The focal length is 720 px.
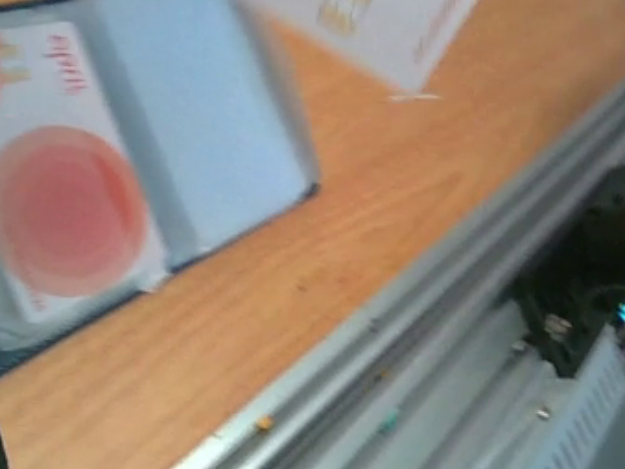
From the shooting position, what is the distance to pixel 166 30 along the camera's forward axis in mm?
259

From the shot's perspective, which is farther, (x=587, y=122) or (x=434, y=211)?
(x=587, y=122)

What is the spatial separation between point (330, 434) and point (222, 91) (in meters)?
0.145

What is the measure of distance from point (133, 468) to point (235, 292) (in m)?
0.072

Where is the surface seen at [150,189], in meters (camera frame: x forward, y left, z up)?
(0.246, 0.055, 0.016)

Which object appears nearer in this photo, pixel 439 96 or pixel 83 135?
pixel 83 135

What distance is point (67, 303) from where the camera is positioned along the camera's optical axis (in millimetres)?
219

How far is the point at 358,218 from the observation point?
33.0cm

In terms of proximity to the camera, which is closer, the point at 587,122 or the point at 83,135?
the point at 83,135

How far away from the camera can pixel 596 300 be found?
446 millimetres

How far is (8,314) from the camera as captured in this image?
8.14 inches

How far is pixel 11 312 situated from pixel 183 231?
65 millimetres

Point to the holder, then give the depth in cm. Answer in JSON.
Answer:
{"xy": [194, 115], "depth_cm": 26.1}

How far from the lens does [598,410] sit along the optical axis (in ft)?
1.447

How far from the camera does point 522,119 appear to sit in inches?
18.00

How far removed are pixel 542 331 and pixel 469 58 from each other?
16.5 centimetres

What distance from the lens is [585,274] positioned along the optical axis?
444 millimetres

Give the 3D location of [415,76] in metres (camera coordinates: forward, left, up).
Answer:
(0.160, -0.023, 0.036)
